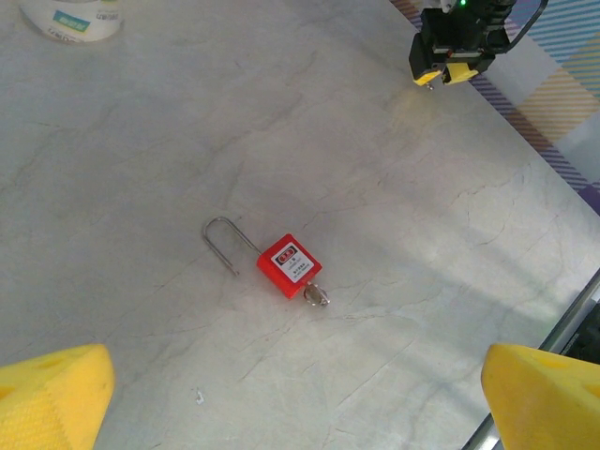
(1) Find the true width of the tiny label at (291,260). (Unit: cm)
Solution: Close to 3.0 cm.
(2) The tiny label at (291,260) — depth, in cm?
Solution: Close to 32.6 cm.
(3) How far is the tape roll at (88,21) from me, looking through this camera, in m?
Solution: Somewhere near 0.380 m.
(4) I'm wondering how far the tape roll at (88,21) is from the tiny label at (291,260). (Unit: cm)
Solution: 32.8 cm
